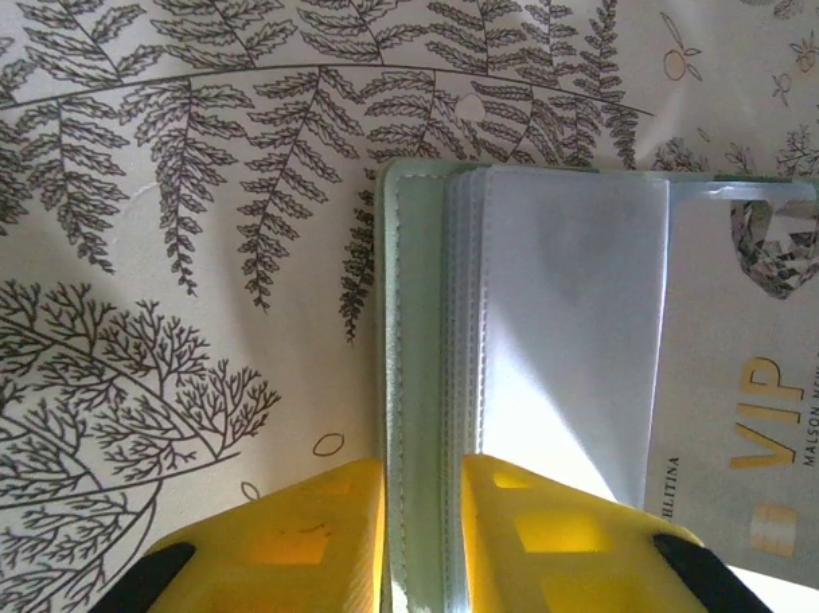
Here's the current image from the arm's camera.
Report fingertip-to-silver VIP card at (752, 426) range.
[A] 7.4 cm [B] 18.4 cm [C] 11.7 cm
[A] 7.4 cm
